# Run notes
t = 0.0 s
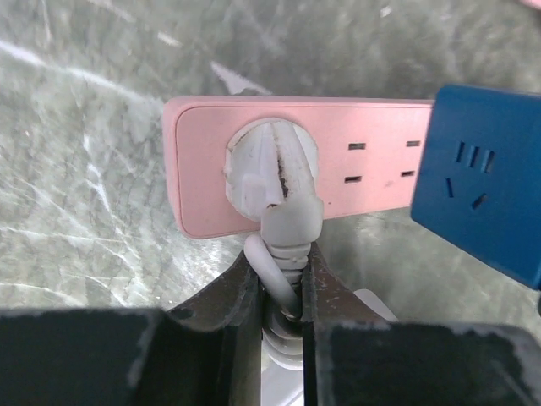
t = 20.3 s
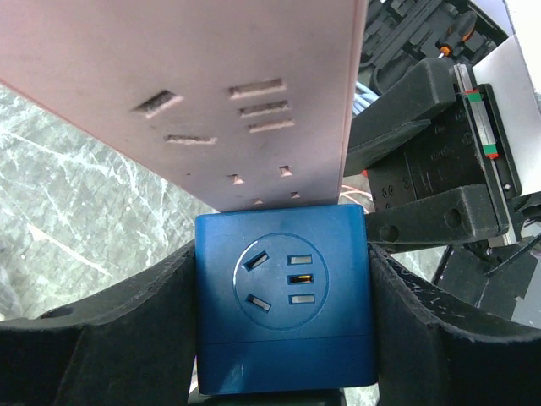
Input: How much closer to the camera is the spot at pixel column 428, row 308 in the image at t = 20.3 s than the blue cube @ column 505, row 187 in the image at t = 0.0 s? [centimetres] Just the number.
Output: 3.1
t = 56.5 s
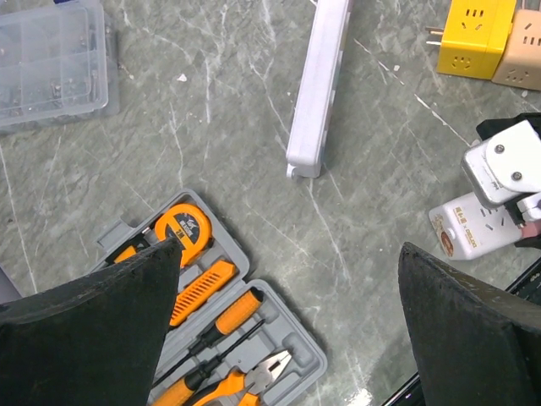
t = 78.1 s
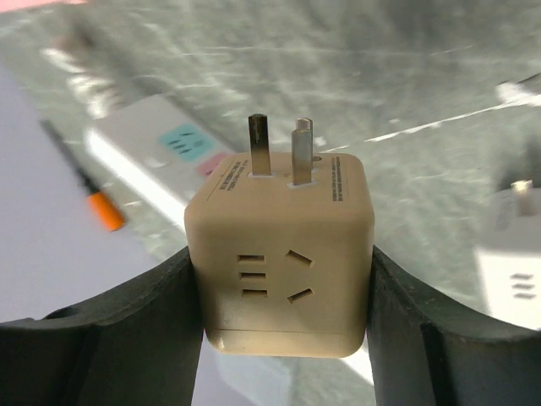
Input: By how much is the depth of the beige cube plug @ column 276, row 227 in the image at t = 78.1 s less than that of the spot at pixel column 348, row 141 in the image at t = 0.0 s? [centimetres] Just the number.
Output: 2.5
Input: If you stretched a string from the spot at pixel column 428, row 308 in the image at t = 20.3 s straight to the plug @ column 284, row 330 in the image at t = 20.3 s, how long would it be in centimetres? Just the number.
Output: 5.0
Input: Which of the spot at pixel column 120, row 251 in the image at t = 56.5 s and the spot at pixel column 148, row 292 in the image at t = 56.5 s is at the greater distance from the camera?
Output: spot at pixel column 120, row 251 in the image at t = 56.5 s
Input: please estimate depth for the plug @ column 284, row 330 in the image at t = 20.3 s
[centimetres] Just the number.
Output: 11.5
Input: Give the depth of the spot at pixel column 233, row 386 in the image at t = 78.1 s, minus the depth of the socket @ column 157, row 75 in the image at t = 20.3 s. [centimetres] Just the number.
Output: 59.6
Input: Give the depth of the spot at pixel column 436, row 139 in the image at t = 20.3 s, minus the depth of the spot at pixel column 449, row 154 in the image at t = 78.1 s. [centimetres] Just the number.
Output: -4.6
